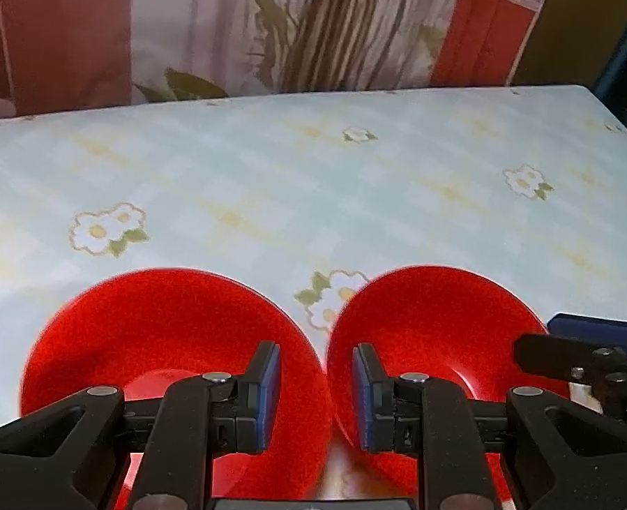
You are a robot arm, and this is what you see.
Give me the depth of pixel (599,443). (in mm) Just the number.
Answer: 74
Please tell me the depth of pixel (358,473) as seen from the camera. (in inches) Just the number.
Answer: 8.2
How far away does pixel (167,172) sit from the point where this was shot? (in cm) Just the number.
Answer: 30.8
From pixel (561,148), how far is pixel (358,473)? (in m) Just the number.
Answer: 0.343
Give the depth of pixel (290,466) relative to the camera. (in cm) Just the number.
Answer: 17.6
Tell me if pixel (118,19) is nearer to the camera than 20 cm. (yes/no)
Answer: No.
